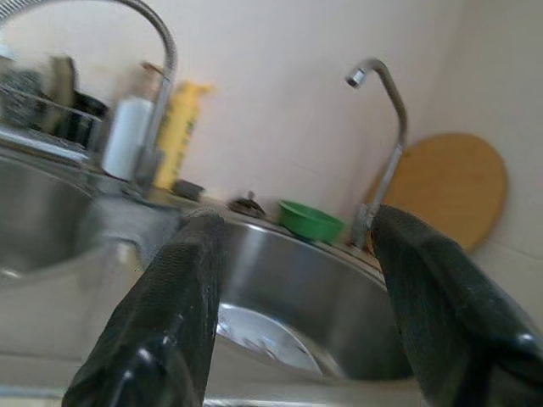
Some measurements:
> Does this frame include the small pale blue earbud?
Nope
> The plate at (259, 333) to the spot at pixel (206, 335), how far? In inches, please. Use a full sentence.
The estimated distance from the spot at pixel (206, 335) to the plate at (259, 333) is 18.3 inches.
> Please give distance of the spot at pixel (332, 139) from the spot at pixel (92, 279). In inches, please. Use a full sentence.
Going straight from the spot at pixel (332, 139) to the spot at pixel (92, 279) covers 23.5 inches.
